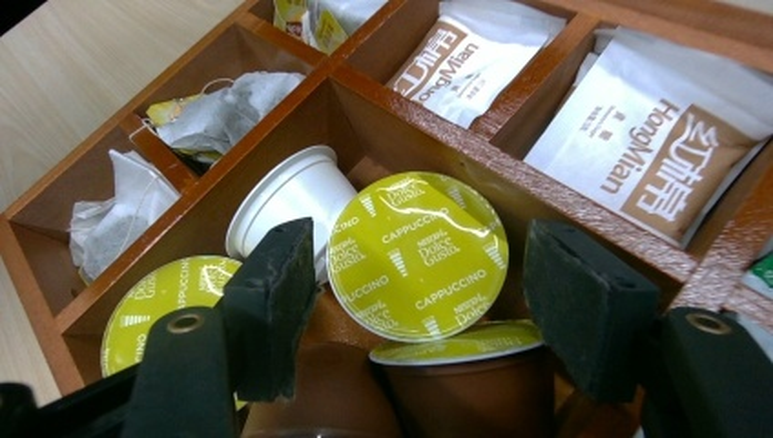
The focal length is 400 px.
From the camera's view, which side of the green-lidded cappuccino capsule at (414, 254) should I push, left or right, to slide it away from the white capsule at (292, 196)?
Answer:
left
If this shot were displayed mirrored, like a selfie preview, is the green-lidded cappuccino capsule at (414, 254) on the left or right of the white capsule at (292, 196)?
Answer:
left
